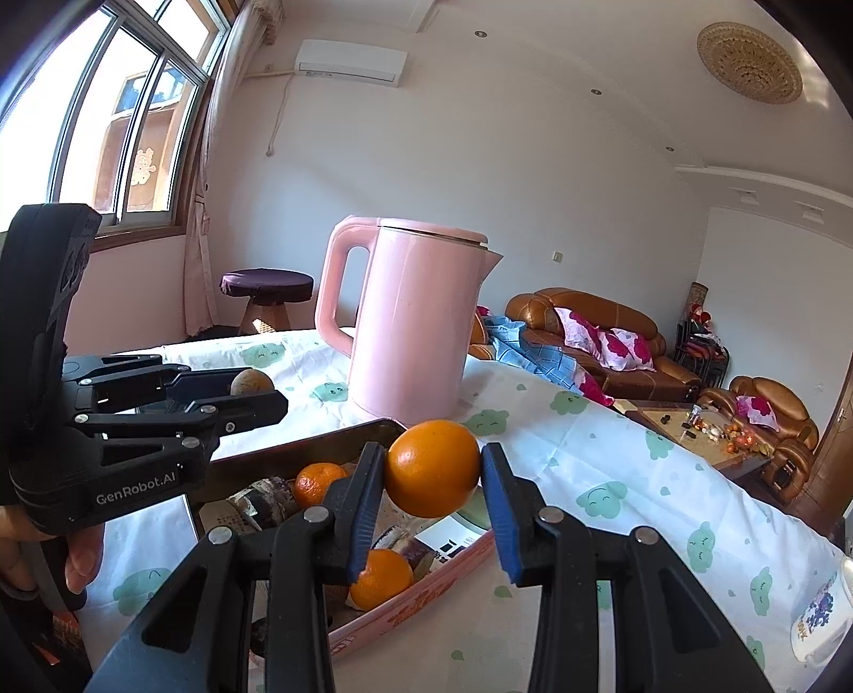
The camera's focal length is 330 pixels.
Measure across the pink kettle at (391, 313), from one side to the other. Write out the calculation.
True size ≈ 18.4 cm
Opposite edges: (318, 292), (470, 337)
Size in the image = √((470 - 318)² + (337 - 292)²) = 159 px
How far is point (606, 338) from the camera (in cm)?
238.6
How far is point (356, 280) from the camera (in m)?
2.332
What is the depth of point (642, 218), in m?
2.717
